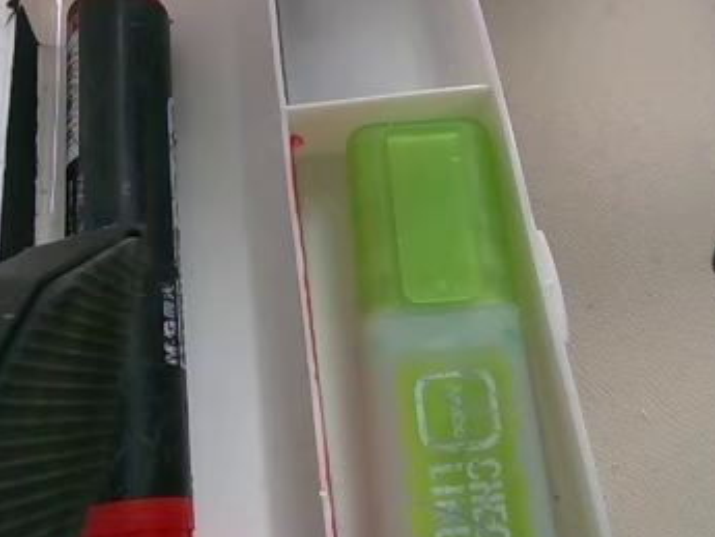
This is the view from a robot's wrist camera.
From where this photo was taken, how far away is the point at column 9, row 268 in mm?
82 millimetres.
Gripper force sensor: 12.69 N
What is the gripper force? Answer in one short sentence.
The gripper force is 12.69 N.
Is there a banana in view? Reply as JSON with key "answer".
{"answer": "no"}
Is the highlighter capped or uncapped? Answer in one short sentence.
The highlighter is capped.
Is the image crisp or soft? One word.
Soft
